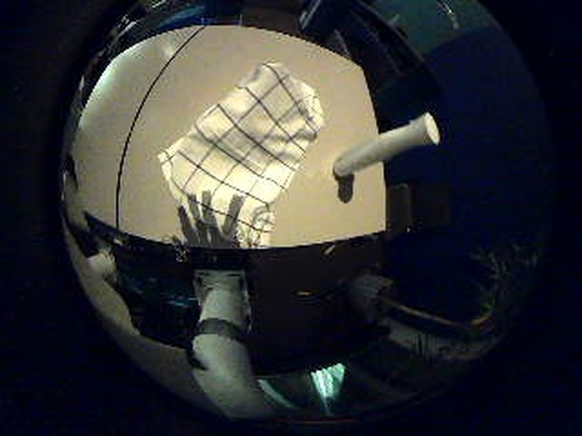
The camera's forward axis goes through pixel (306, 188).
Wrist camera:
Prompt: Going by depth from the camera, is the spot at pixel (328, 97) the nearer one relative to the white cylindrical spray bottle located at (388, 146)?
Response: No.

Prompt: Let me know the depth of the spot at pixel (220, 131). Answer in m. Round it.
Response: The depth is 0.20 m.

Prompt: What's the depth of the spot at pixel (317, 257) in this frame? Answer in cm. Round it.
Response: Roughly 133 cm.

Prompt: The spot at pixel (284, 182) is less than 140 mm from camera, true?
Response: No.

